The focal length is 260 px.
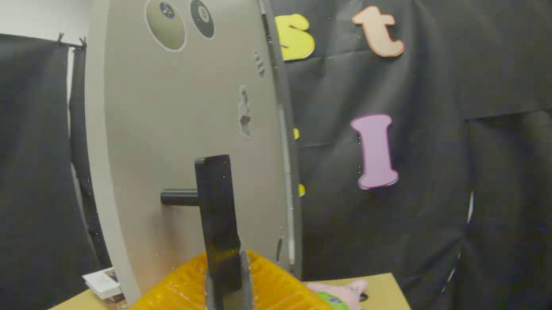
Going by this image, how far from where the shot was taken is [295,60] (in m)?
1.000

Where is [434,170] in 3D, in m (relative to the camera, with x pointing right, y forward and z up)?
(0.621, 0.845, -0.070)

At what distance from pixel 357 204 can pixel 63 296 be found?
1.426m

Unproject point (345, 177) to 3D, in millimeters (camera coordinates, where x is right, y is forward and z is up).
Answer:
(274, 964, -101)

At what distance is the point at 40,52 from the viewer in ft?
2.405

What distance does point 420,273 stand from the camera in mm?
851

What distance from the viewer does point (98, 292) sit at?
1.748 ft

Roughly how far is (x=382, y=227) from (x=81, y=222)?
1.336 m

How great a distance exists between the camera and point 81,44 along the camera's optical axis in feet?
3.143

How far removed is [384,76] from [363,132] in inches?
10.55

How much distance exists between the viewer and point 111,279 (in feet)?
2.062

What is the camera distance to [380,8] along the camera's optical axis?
2.829ft

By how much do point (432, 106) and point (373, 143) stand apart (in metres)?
0.306

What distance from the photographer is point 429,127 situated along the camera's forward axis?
847 millimetres

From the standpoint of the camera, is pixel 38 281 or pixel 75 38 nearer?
pixel 38 281
